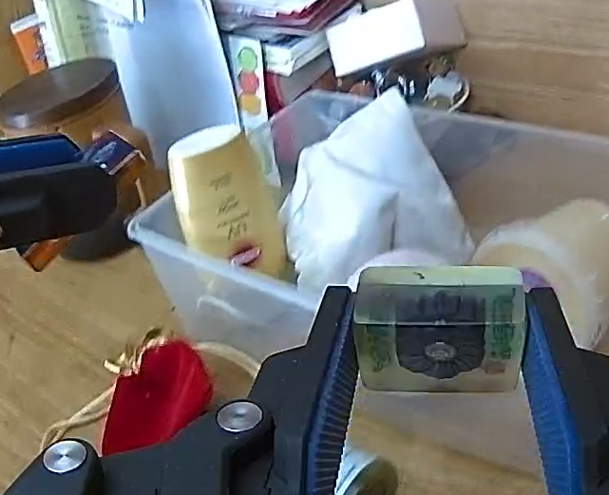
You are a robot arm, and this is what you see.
**Question:** Find the depth of the yellow tube at (x=227, y=200). I need it in m. Answer in JSON.
**Answer:** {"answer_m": 0.274}

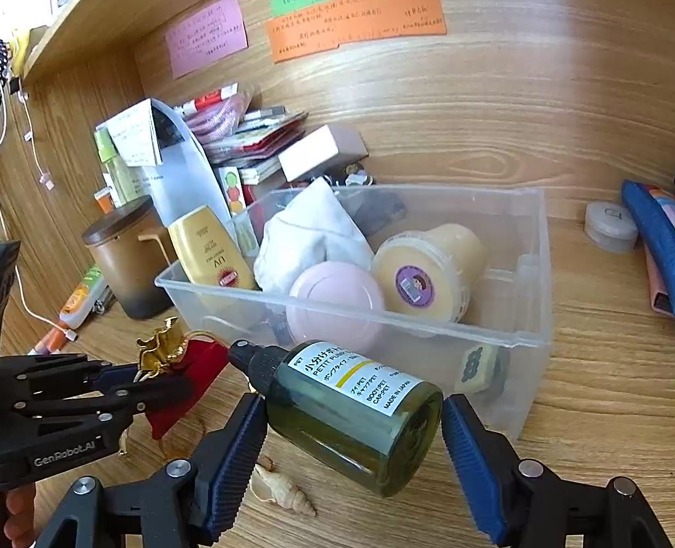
**Question:** Find the depth of the dark green pump bottle at (x=357, y=408). I need it in m. Answer in JSON.
**Answer:** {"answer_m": 0.091}

